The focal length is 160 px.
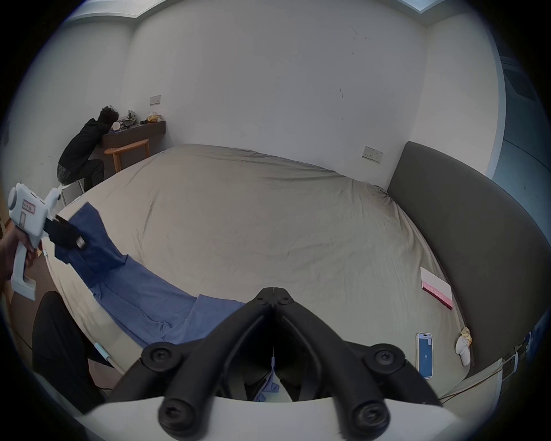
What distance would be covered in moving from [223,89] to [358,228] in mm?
1441

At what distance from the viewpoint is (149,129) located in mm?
1089

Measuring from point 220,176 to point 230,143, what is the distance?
673 millimetres

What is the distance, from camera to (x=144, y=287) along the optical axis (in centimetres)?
28.2

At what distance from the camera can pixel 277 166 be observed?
110.7 cm

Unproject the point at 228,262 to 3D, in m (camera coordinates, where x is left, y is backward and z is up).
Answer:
(0.126, -0.415, -0.113)

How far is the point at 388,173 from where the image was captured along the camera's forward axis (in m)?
1.18

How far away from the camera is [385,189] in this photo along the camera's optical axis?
1268 millimetres

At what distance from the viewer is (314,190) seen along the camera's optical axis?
88.6cm

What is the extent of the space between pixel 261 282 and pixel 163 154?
1.30 meters

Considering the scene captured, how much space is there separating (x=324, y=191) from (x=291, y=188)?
209mm

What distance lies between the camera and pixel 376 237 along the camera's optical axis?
2.039 ft

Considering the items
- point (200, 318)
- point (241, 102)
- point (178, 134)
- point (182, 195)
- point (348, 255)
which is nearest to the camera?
point (200, 318)

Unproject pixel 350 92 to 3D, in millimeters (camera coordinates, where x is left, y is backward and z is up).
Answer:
(-568, -902, 975)

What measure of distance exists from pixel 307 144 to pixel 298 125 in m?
0.18

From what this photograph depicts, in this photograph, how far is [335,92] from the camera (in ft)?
3.05

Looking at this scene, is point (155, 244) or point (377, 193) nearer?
point (155, 244)

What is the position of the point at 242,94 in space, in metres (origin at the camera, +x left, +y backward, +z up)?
(0.273, -1.052, 1.023)

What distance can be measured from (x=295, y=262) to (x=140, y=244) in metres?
0.48

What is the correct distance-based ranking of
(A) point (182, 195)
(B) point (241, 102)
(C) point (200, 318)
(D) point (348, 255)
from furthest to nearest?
(B) point (241, 102)
(A) point (182, 195)
(D) point (348, 255)
(C) point (200, 318)

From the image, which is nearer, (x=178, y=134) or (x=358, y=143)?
(x=358, y=143)

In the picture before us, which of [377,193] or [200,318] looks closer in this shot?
[200,318]

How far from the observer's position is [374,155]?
113.3cm
